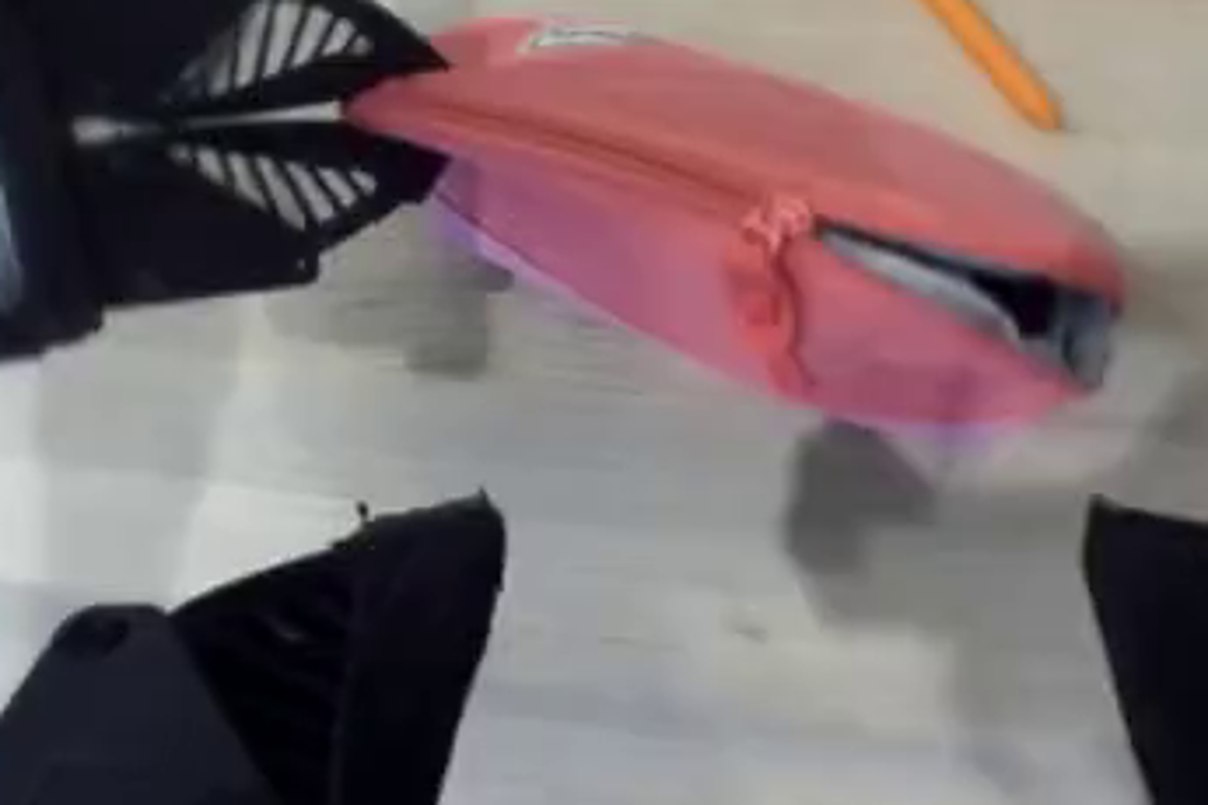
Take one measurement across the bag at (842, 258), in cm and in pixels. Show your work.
Real size ~ 21.3 cm
Edge pixels: (379, 88), (1112, 358)
Size in the image = sqrt((1112 - 379)**2 + (358 - 88)**2) = 781 px
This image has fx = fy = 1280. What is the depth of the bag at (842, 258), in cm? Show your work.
Depth = focal length * real size / size in the image = 1280 * 21.3 / 781 = 34.9 cm
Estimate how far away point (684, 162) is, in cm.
32.0
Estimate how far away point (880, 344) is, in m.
0.342
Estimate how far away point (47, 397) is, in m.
0.472
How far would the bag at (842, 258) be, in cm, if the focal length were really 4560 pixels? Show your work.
Depth = focal length * real size / size in the image = 4560 * 21.3 / 781 = 124.4 cm
